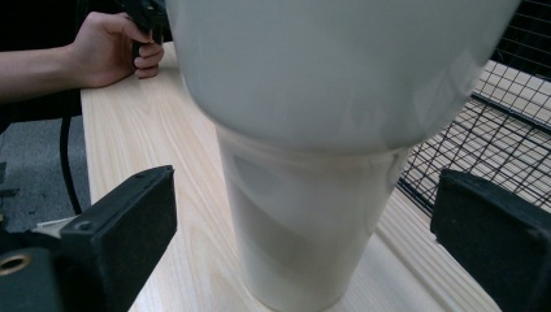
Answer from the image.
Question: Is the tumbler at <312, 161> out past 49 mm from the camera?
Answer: Yep.

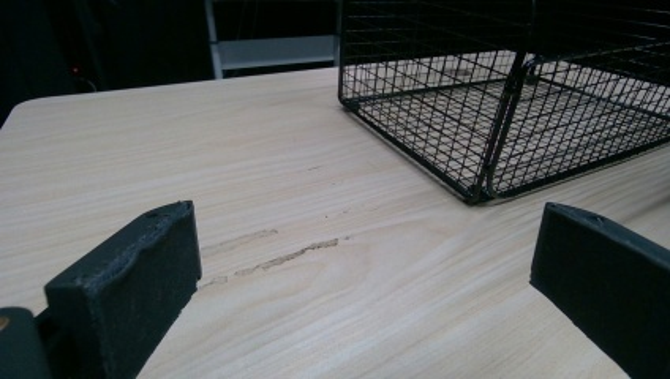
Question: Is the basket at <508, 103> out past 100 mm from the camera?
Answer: Yep.

